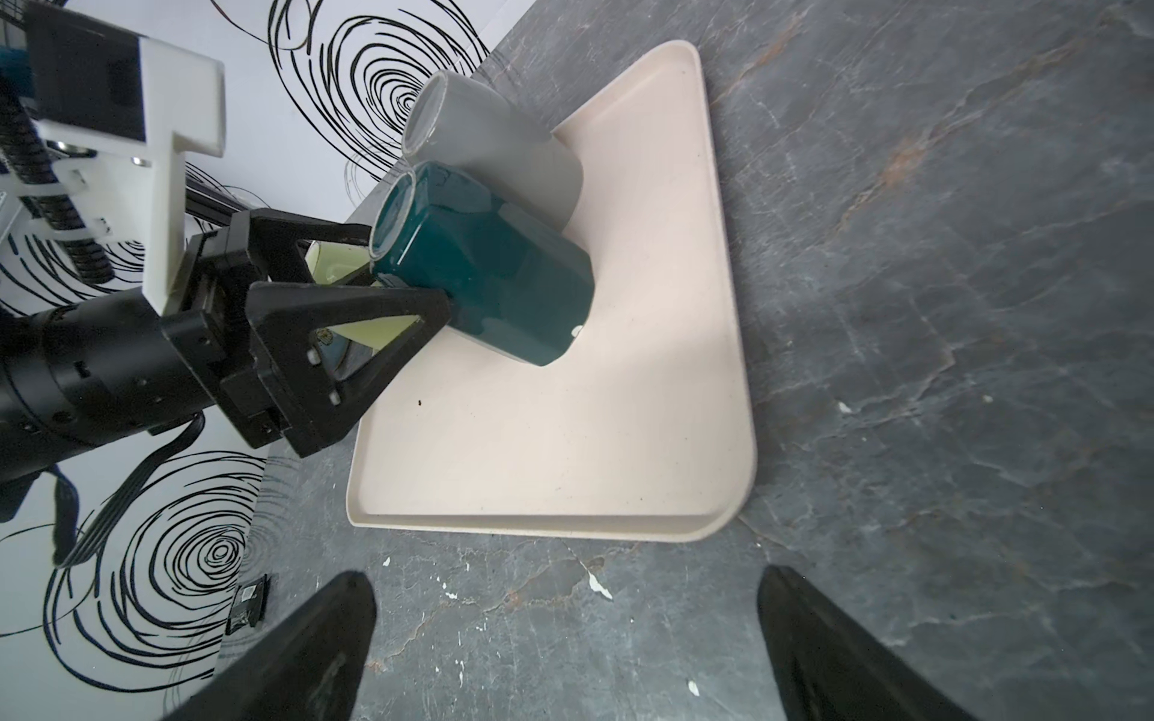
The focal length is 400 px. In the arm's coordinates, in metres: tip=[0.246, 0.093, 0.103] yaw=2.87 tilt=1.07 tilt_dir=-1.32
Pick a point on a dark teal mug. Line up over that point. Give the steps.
Dark teal mug: at (458, 241)
Where the gripper would land: (731, 571)
Offset right in the image ≈ -0.074 m
Offset up in the image ≈ 0.135 m
Image right, in the arm's axes = (cos(yaw), sin(yaw)) = (cos(2.87), sin(2.87)) = (-0.963, 0.268)
Image up, in the arm's axes = (-sin(yaw), cos(yaw)) = (-0.268, -0.963)
Move = offset right × image right + offset up × image up = -0.074 × (-0.963, 0.268) + 0.135 × (-0.268, -0.963) = (0.035, -0.150) m
Goal = tip + move = (0.246, 0.093) + (0.035, -0.150) = (0.281, -0.057) m
Length of the move = √(0.035² + (-0.150)²) = 0.154 m
Already lined up (within 0.02 m)? 0.154 ≥ 0.02, so no
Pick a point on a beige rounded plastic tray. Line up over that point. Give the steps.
Beige rounded plastic tray: at (603, 444)
Where the gripper would land: (731, 571)
Offset right in the image ≈ -0.059 m
Offset up in the image ≈ 0.055 m
Image right, in the arm's axes = (cos(yaw), sin(yaw)) = (cos(2.87), sin(2.87)) = (-0.963, 0.268)
Image up, in the arm's axes = (-sin(yaw), cos(yaw)) = (-0.268, -0.963)
Move = offset right × image right + offset up × image up = -0.059 × (-0.963, 0.268) + 0.055 × (-0.268, -0.963) = (0.042, -0.069) m
Goal = tip + move = (0.246, 0.093) + (0.042, -0.069) = (0.288, 0.024) m
Length of the move = √(0.042² + (-0.069)²) = 0.081 m
Already lined up (within 0.02 m)? 0.081 ≥ 0.02, so no
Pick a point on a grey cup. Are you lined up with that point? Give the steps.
Grey cup: at (466, 128)
Where the gripper would land: (731, 571)
Offset right in the image ≈ -0.081 m
Offset up in the image ≈ 0.214 m
Image right, in the arm's axes = (cos(yaw), sin(yaw)) = (cos(2.87), sin(2.87)) = (-0.963, 0.268)
Image up, in the arm's axes = (-sin(yaw), cos(yaw)) = (-0.268, -0.963)
Move = offset right × image right + offset up × image up = -0.081 × (-0.963, 0.268) + 0.214 × (-0.268, -0.963) = (0.021, -0.228) m
Goal = tip + move = (0.246, 0.093) + (0.021, -0.228) = (0.267, -0.135) m
Length of the move = √(0.021² + (-0.228)²) = 0.229 m
Lined up (within 0.02 m)? 0.229 ≥ 0.02, so no
